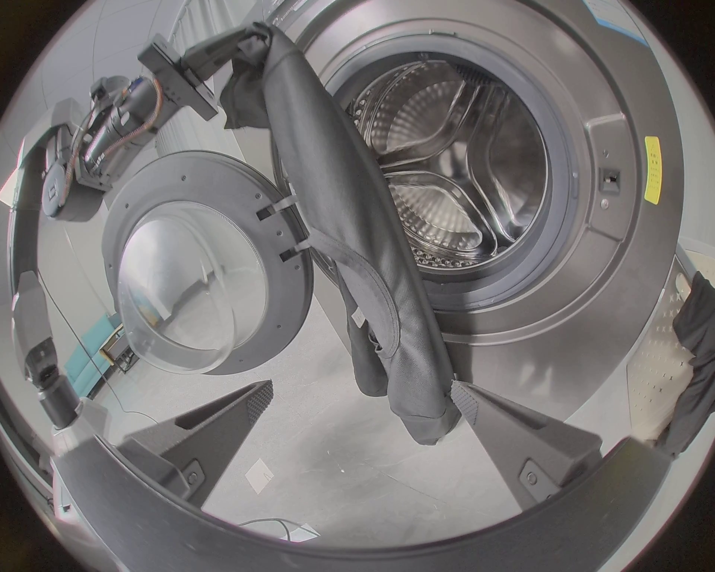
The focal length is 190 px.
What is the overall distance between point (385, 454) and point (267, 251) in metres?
0.501

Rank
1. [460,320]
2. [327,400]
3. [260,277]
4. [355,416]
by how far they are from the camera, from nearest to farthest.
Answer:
1. [460,320]
2. [260,277]
3. [355,416]
4. [327,400]

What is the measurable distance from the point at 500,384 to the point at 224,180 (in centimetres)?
57.5

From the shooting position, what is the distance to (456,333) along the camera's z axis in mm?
276

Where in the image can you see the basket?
(658,365)

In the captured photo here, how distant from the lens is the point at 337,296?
411mm

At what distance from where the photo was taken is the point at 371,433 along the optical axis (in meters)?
0.411

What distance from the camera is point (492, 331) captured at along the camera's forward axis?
0.233m

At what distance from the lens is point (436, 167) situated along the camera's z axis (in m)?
0.390

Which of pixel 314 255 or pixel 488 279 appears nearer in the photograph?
pixel 488 279

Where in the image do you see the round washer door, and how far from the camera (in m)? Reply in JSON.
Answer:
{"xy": [209, 260], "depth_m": 0.283}

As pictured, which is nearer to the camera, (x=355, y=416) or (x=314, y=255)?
(x=314, y=255)

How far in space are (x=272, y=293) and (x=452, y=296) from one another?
0.299 m

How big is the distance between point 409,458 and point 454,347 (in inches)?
11.44

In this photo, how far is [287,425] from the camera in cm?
49.1

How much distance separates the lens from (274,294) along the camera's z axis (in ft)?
1.109

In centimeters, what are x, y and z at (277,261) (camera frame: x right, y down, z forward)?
(-13.7, -4.0, 31.6)

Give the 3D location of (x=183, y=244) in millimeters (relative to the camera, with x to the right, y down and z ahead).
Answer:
(-298, -69, 257)

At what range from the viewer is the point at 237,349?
35.6 centimetres
